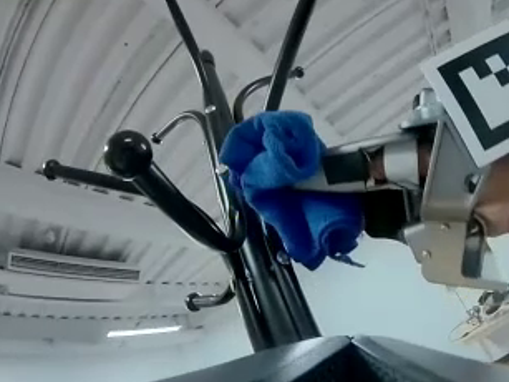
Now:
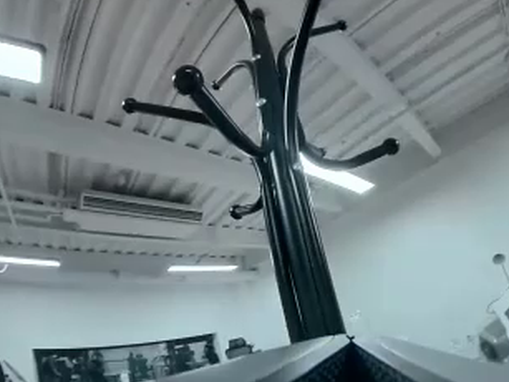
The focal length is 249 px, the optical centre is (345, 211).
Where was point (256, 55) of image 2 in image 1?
[209, 106]
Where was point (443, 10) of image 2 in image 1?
[379, 55]
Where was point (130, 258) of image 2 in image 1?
[64, 323]
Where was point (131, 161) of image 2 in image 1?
[62, 217]
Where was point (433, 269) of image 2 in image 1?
[389, 305]
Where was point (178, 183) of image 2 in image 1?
[111, 240]
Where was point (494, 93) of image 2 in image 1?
hidden
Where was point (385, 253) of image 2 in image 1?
[339, 295]
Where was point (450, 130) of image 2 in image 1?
hidden
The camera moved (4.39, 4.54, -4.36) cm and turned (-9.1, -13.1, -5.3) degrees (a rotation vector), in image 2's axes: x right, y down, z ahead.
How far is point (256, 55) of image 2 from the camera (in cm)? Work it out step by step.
Same point in image 1: (209, 106)
Lens distortion: too large to triangulate
Depth ≈ 29.5 cm
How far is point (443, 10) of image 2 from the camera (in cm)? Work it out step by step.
Same point in image 1: (379, 55)
Lens distortion: too large to triangulate
Depth ≈ 160.3 cm
